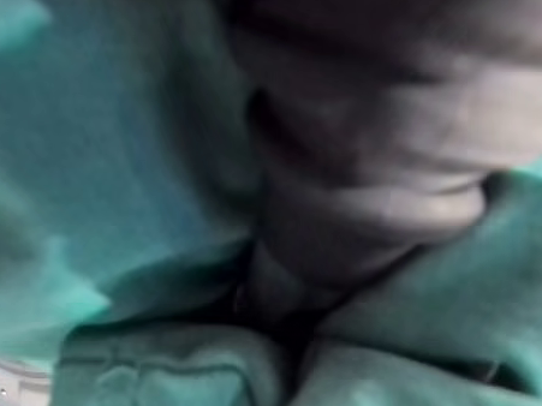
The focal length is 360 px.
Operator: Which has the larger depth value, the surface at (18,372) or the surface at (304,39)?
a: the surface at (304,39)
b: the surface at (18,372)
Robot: b: the surface at (18,372)
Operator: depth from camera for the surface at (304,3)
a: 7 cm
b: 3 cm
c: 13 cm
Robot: a: 7 cm
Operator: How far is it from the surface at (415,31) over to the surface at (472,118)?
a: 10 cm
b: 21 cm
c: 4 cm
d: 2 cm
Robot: d: 2 cm
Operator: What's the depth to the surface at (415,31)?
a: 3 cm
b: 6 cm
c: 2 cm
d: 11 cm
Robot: b: 6 cm
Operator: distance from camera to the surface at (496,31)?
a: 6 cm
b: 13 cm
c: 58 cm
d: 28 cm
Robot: a: 6 cm
